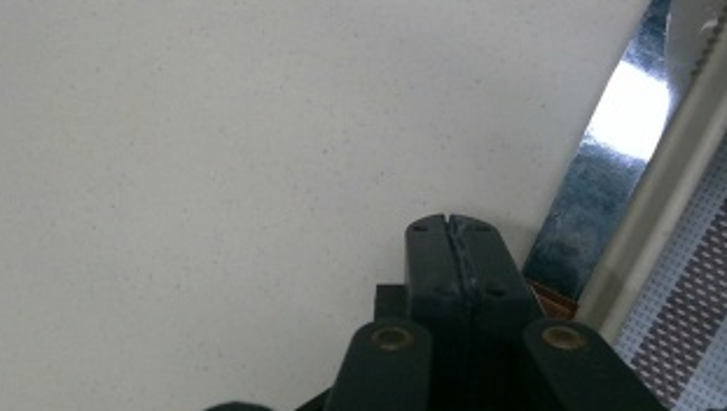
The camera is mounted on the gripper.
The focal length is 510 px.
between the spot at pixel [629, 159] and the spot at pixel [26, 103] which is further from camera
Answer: spot at pixel [26, 103]
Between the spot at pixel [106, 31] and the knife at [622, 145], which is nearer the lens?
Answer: knife at [622, 145]
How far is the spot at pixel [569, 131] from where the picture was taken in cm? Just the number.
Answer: 10.8
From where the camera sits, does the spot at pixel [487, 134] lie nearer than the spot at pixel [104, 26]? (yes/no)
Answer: Yes.
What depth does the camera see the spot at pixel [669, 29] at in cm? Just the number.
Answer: 10.0
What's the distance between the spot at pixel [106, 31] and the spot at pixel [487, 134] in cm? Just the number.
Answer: 10.6
